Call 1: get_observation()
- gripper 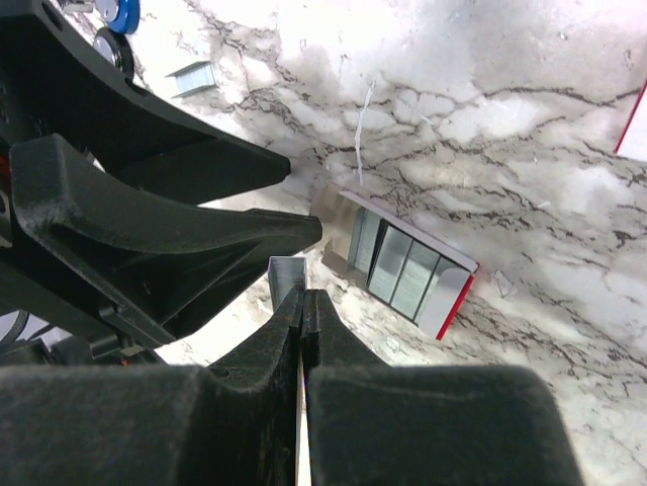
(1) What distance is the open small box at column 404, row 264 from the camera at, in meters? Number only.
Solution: 0.169
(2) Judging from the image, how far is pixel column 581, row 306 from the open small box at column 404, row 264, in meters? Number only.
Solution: 0.065
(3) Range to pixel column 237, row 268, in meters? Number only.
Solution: 0.172
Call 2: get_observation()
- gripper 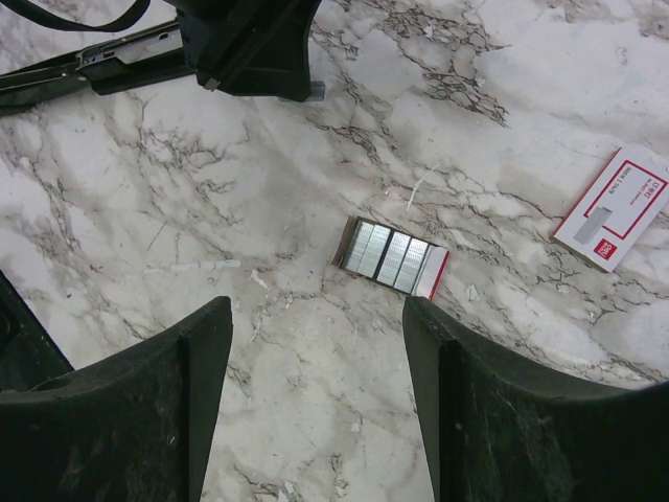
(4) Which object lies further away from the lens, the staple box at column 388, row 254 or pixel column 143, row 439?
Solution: staple box at column 388, row 254
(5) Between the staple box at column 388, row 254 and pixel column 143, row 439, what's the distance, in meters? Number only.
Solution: 0.221
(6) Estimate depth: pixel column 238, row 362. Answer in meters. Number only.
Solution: 0.314
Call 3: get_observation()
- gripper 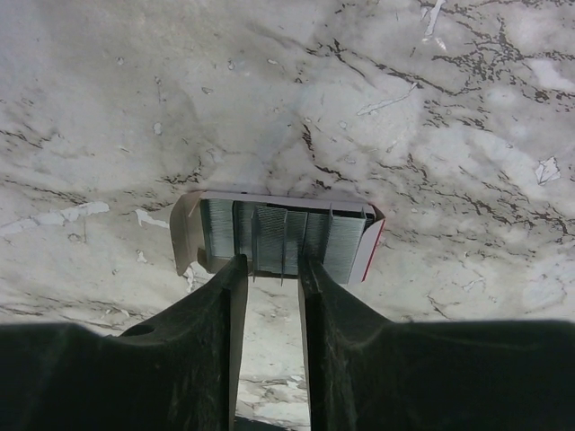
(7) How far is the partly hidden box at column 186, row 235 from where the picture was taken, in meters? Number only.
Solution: 0.141
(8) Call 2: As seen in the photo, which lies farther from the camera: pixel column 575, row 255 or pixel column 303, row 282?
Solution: pixel column 303, row 282
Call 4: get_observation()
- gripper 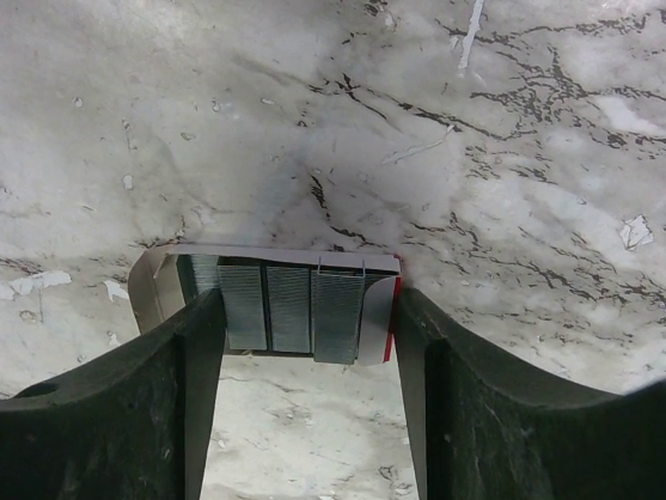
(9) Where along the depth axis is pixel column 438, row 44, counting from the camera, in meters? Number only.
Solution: 0.103
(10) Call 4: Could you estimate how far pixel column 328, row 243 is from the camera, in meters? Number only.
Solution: 0.139
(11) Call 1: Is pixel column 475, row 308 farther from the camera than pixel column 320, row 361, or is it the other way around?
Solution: pixel column 475, row 308
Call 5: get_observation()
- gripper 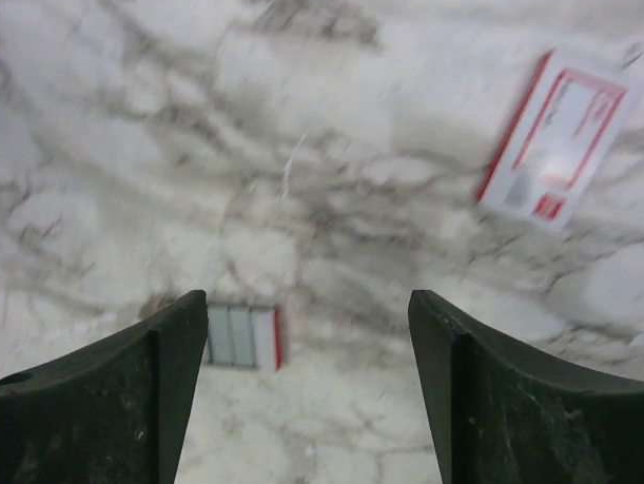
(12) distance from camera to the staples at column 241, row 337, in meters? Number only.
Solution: 0.237
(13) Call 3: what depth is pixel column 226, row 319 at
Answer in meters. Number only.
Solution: 0.094
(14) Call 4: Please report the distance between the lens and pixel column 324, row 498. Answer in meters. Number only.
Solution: 0.238
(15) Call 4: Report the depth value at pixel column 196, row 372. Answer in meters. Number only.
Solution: 0.112
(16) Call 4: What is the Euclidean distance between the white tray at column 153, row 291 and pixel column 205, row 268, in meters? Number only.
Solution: 0.021
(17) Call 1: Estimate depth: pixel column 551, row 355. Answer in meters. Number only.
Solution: 0.151
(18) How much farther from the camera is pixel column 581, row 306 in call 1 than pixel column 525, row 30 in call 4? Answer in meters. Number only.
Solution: 0.037
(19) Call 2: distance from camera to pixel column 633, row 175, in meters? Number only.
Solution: 0.247
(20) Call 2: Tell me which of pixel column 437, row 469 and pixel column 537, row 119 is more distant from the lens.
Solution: pixel column 537, row 119
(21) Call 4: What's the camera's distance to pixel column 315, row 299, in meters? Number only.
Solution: 0.142
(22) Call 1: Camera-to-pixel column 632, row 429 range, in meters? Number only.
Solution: 0.141
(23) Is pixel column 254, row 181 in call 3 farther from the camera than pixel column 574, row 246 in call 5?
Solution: No.
